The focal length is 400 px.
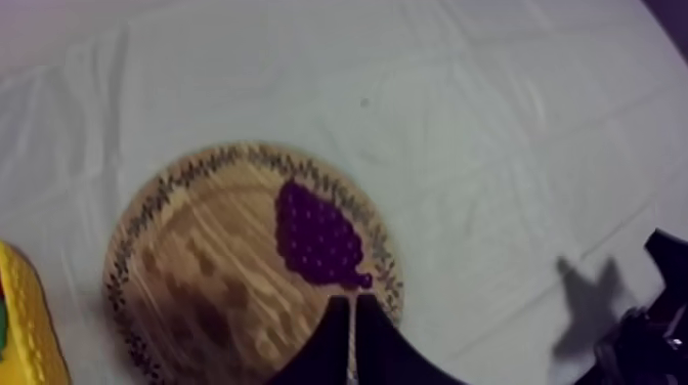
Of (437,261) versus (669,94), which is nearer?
(437,261)

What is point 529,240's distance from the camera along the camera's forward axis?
1.585ft

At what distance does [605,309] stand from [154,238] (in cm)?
61.3

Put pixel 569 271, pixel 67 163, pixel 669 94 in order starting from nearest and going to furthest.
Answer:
pixel 67 163
pixel 569 271
pixel 669 94

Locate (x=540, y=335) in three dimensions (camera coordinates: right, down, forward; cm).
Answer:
(25.4, 18.0, 44.5)

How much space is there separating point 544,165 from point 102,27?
68.7 cm

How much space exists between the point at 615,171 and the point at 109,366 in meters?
0.779

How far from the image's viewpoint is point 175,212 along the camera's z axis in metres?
0.431

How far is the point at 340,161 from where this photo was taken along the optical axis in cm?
48.1

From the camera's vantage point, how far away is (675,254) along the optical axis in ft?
1.131

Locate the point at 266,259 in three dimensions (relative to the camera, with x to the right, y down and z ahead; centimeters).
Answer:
(-8.6, 7.1, 43.3)

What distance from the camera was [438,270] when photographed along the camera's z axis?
0.455 m

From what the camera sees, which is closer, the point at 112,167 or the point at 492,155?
the point at 112,167

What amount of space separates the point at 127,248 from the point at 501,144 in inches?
19.78

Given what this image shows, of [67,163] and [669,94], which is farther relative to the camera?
[669,94]

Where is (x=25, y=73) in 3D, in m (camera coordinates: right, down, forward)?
(-0.485, -0.187, 0.436)

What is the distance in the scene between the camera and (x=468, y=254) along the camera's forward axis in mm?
465

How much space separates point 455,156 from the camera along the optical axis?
0.504 m

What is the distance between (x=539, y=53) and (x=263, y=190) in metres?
0.513

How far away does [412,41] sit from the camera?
21.90 inches

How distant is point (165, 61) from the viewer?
488 millimetres

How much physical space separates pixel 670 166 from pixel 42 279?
1.041 metres

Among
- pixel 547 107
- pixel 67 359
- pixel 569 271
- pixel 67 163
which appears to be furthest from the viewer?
pixel 547 107
